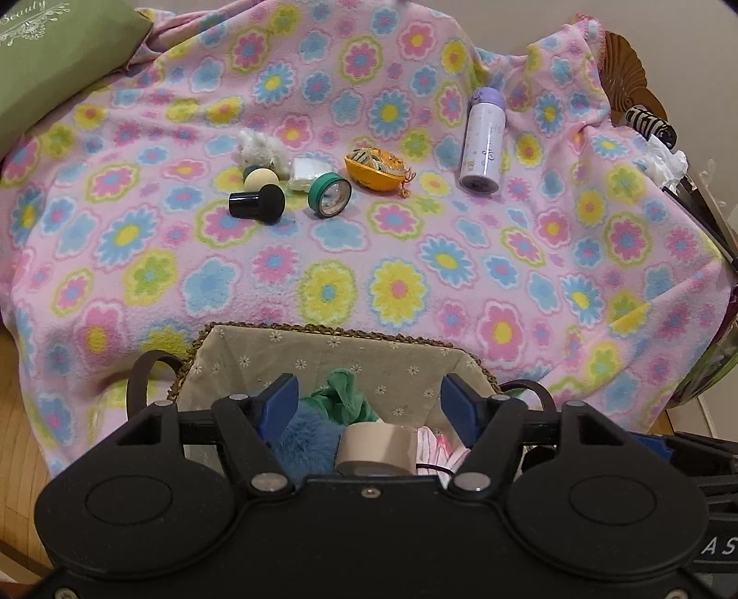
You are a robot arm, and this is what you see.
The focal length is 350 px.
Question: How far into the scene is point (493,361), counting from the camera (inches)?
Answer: Around 12.3 in

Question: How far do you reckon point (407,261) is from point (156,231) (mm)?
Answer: Around 253 mm

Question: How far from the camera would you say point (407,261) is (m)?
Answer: Around 0.340 m

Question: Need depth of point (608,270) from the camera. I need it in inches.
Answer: Around 14.6 in

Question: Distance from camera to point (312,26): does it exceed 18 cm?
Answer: Yes

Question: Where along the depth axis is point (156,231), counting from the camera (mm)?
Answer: Around 282 mm

